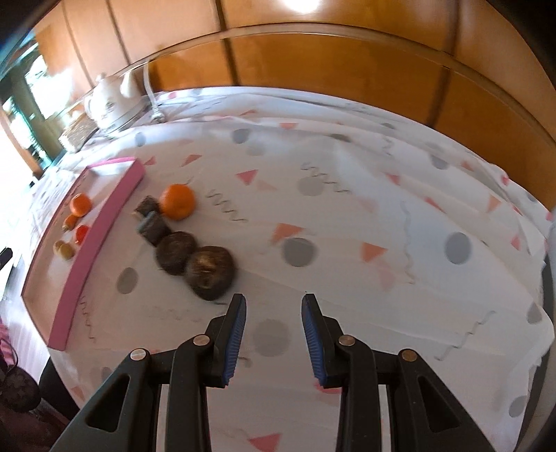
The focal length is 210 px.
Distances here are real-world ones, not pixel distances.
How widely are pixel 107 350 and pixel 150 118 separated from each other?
0.512 metres

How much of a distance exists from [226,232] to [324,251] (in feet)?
0.327

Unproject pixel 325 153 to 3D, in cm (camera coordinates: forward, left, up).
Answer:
(24.7, -6.4, 11.3)

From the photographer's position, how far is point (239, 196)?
0.238m

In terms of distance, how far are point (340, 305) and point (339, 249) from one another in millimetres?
53

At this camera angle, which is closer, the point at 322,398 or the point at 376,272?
the point at 322,398

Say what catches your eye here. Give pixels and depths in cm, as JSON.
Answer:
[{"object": "small orange", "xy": [178, 202], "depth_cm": 20.7}]

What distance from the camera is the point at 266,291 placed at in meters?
0.181

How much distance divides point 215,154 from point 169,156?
0.090 m

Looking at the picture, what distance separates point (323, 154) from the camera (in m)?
0.247

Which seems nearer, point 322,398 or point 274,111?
point 322,398

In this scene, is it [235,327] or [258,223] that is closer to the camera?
[235,327]

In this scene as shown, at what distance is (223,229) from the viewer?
217mm

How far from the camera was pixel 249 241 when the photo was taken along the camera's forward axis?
0.681ft

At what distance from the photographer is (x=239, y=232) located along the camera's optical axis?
8.42 inches

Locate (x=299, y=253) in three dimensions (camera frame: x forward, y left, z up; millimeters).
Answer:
(196, -23, -10)

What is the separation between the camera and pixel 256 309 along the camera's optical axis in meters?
0.174

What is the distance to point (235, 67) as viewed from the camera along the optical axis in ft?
1.057
